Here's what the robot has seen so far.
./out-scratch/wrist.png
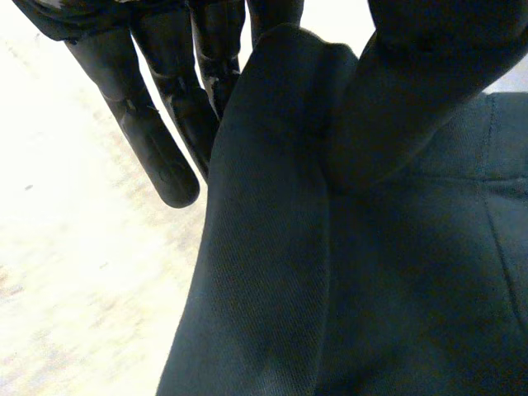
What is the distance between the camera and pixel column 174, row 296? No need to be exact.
approximately 54 cm
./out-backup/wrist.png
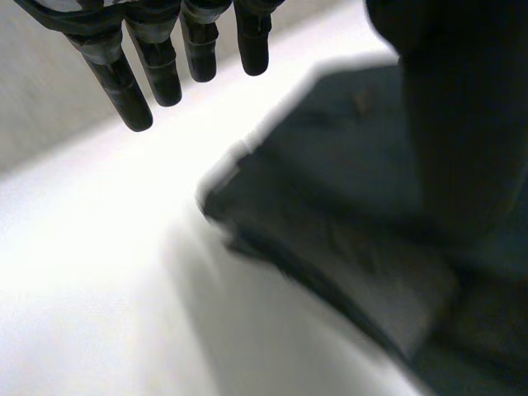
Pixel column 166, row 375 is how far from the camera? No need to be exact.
approximately 26 cm
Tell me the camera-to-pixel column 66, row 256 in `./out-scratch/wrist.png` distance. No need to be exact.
approximately 50 cm
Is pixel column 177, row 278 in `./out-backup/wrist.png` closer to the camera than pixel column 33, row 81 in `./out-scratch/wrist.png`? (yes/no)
yes
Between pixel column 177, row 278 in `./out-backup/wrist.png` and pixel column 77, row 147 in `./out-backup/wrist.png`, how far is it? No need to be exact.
approximately 40 cm
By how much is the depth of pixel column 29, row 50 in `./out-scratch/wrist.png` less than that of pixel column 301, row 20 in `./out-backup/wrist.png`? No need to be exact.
18 cm
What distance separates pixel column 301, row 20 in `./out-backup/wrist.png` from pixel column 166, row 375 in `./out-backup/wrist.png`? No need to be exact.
approximately 73 cm
